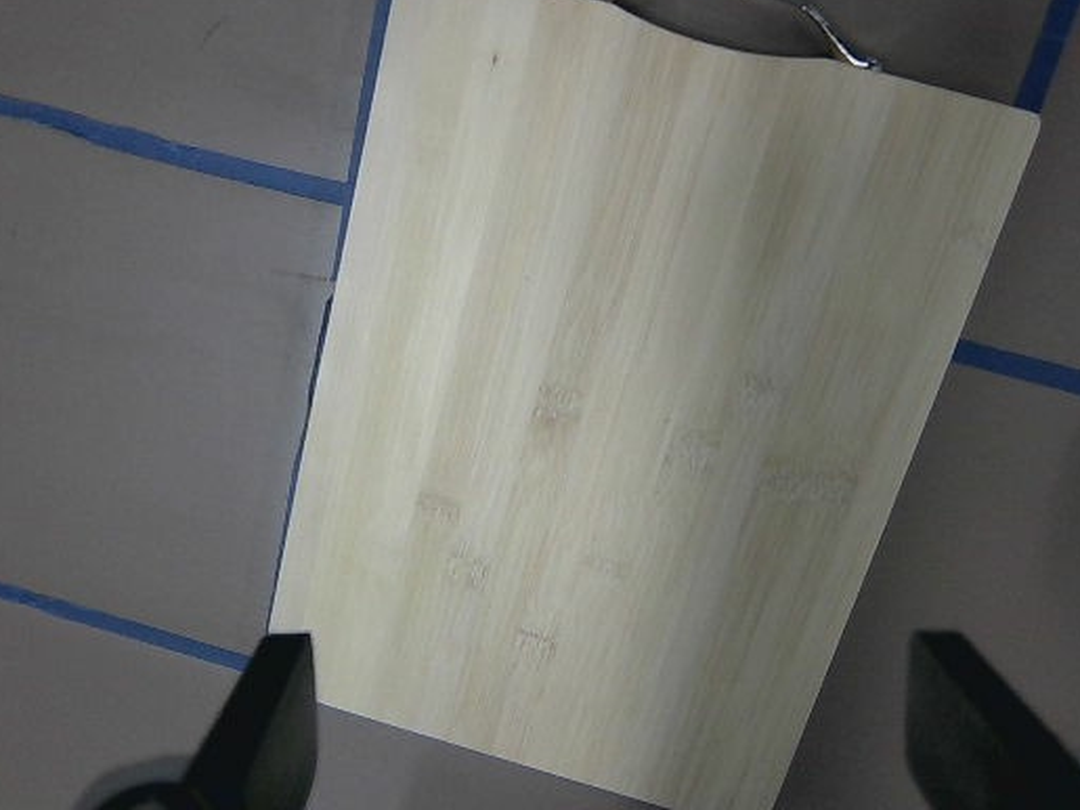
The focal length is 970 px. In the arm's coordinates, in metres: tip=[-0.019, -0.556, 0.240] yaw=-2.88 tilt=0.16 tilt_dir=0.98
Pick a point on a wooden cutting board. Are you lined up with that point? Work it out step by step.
Wooden cutting board: at (659, 273)
Spot straight below the gripper: (633, 325)
Offset right in the image ≈ 0.010 m
Offset up in the image ≈ 0.021 m
Image right, in the arm's axes = (cos(yaw), sin(yaw)) = (cos(-2.88), sin(-2.88)) = (-0.966, -0.259)
Image up, in the arm's axes = (-sin(yaw), cos(yaw)) = (0.259, -0.966)
Move = offset right × image right + offset up × image up = 0.010 × (-0.966, -0.259) + 0.021 × (0.259, -0.966) = (-0.004, -0.023) m
Target = tip + move = (-0.019, -0.556) + (-0.004, -0.023) = (-0.023, -0.579) m
Distance to move = √((-0.004)² + (-0.023)²) = 0.023 m
Lined up (within 0.02 m)? 0.023 ≥ 0.02, so no
